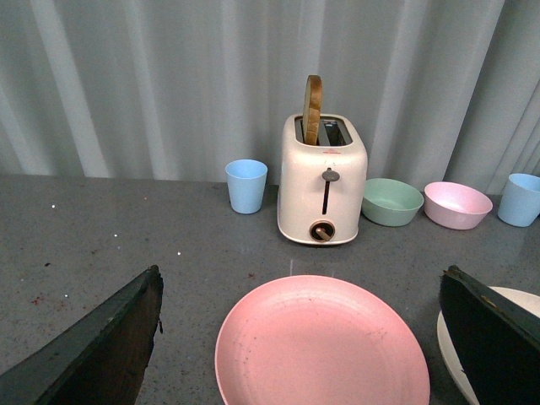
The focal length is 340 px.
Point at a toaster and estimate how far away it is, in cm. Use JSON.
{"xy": [323, 175], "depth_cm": 47.4}
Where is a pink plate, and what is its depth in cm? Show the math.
Position in the image: (308, 339)
Edge pixels: (218, 340), (415, 340)
Apparent span = 415 - 218 = 197 px
True span ~ 22.8 cm
Depth = focal length * true span / apparent span = 340 * 22.8 / 197 = 39.4 cm
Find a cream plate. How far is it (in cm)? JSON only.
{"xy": [529, 301], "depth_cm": 44.6}
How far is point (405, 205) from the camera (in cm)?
69.0
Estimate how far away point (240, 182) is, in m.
0.612
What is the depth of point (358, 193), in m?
0.515
